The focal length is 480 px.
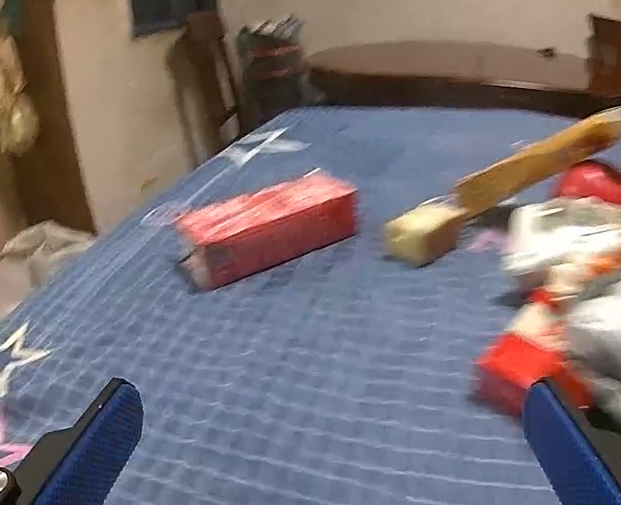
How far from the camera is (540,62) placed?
1.33 meters

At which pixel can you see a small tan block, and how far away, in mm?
(421, 238), 312 mm

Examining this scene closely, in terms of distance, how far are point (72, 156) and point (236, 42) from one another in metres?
1.16

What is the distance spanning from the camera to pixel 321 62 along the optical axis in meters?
1.26

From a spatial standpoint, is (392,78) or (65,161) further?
(65,161)

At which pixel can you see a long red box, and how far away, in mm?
(267, 227), 325 mm

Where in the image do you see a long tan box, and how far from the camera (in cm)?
(545, 165), 32.4 cm

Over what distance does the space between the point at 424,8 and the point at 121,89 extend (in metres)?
1.37

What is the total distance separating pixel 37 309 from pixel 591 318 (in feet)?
1.12

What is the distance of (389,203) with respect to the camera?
0.41 m

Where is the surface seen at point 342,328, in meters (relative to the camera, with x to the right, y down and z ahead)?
(0.018, 0.044, 0.270)

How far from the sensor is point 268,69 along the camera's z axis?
200.7cm

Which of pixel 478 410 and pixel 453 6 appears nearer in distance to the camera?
pixel 478 410

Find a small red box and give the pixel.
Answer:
[521,377]

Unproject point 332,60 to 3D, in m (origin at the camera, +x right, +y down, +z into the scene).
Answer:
(0.060, -0.552, 1.286)

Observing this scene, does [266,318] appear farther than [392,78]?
No

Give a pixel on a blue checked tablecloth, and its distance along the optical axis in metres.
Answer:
(302, 415), 0.215 metres

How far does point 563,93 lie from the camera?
35.60 inches

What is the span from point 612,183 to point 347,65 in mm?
1000

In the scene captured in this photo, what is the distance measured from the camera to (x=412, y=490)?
0.17 meters

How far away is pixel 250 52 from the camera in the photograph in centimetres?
200.3

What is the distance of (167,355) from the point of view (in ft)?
0.84
